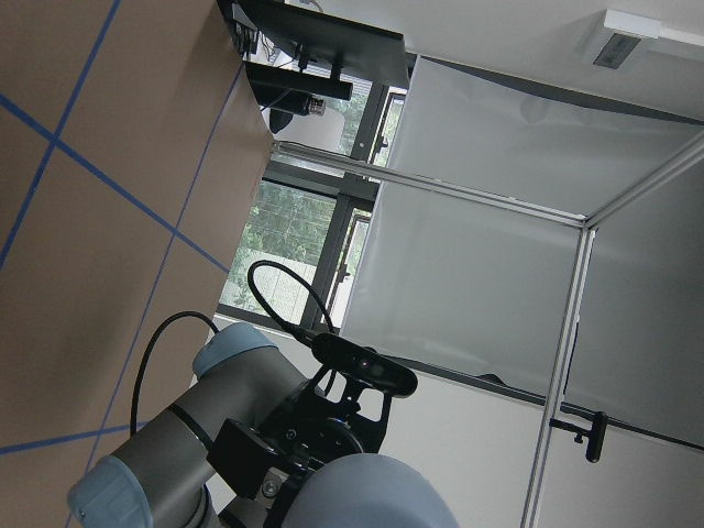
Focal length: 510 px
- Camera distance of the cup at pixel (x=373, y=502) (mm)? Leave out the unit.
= 181
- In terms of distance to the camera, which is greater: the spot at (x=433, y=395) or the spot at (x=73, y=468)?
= spot at (x=433, y=395)
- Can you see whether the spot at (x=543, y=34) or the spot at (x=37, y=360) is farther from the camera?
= spot at (x=543, y=34)
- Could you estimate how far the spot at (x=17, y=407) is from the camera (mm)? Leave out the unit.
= 687
